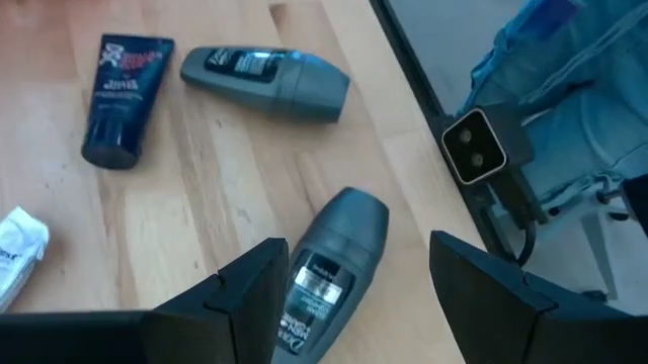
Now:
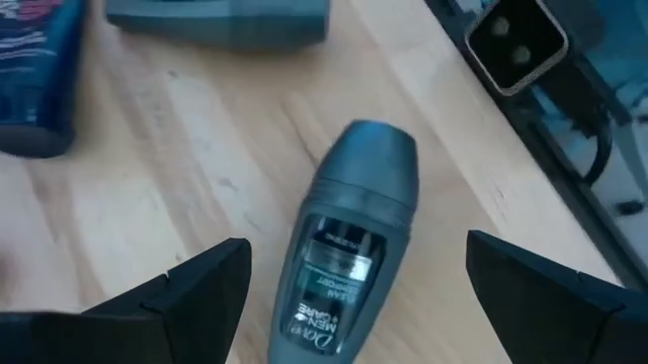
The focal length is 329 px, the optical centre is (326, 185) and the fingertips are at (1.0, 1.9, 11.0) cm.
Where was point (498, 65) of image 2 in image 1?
[461, 162]
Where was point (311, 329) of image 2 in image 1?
[289, 333]
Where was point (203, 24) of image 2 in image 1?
[251, 97]
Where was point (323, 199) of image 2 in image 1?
[315, 240]
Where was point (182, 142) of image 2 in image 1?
[216, 176]
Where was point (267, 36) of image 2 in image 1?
[296, 114]
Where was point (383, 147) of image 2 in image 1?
[365, 210]
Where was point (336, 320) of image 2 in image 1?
[309, 329]
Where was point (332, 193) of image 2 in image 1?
[323, 237]
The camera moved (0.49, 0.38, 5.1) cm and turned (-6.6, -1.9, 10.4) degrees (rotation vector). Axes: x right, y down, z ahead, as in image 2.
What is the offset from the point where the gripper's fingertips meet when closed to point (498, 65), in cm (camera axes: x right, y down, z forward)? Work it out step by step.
Match in image 1: (461, 162)
Lens distortion: small
Corrected for the turn = (461, 162) rotated by (6.6, 1.9, -10.4) degrees = (467, 97)
Disparity in y = 97 - 65 = 32 px
Pixels from centre = 97 - 185 = -88 px
Depth = (focal length * move down - pixels from centre * move ahead) / disparity = (329 * 0.38 - (-88) * 5.1) / 32 = (125.02 - (-448.8)) / 32 = 573.82 / 32 = 17.9 cm
Right of the camera: about 9.5 cm
Down from the camera: about -6.6 cm
From the fingertips = (right, down, depth) - fingertips = (9.5, -6.6, 17.9) - (1.0, 1.9, 11.0) = (8.5, -8.5, 6.9) cm
Between the fingers? no
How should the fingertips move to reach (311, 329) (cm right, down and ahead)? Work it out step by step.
Match in image 1: (289, 333)
Lens distortion: small
Corrected for the turn = (289, 333) rotated by (6.6, 1.9, -10.4) degrees = (324, 292)
Disparity in y = 292 - 329 = -37 px
Pixels from centre = 292 - 185 = 107 px
Depth = (focal length * move down - pixels from centre * move ahead) / disparity = (329 * 0.38 - 107 * 5.1) / (-37) = (125.02 - 545.7) / (-37) = -420.68 / (-37) = 11.4 cm
Right of the camera = (x - centre x) * depth / focal length = (311 - 326) * 11.4 / 329 = -0.5 cm
Down from the camera = (y - centre y) * depth / focal length = (329 - 185) * 11.4 / 329 = 5.0 cm
From the fingertips = (right, down, depth) - fingertips = (-0.5, 5.0, 11.4) - (1.0, 1.9, 11.0) = (-1.5, 3.1, 0.4) cm
Between the fingers? no
